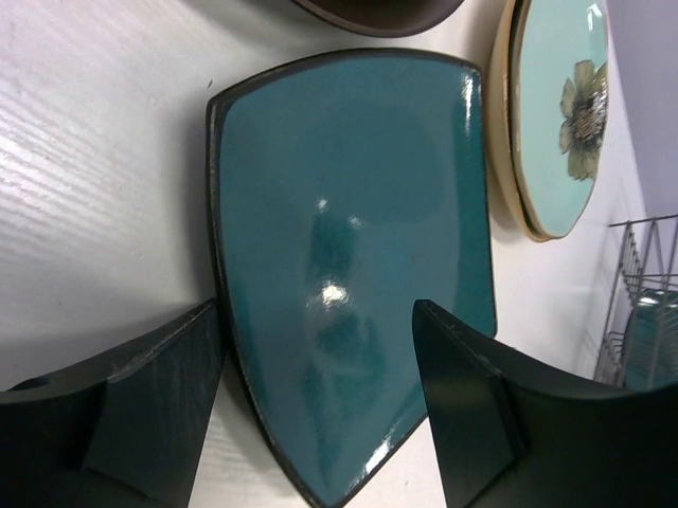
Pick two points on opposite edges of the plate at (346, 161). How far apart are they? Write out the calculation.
Real size ≈ 18.3 cm
Edges: (339, 52), (367, 480)
Apparent size = √((367 − 339)² + (480 − 52)²) = 429 px
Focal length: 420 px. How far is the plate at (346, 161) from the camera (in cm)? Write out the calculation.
Distance from the camera = focal length × real size / apparent size = 420 × 18.3 / 429 = 17.9 cm
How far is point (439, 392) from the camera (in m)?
0.114
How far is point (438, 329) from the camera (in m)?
0.115
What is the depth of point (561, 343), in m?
0.455
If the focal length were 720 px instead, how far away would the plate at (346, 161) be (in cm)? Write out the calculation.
Distance from the camera = focal length × real size / apparent size = 720 × 18.3 / 429 = 30.7 cm
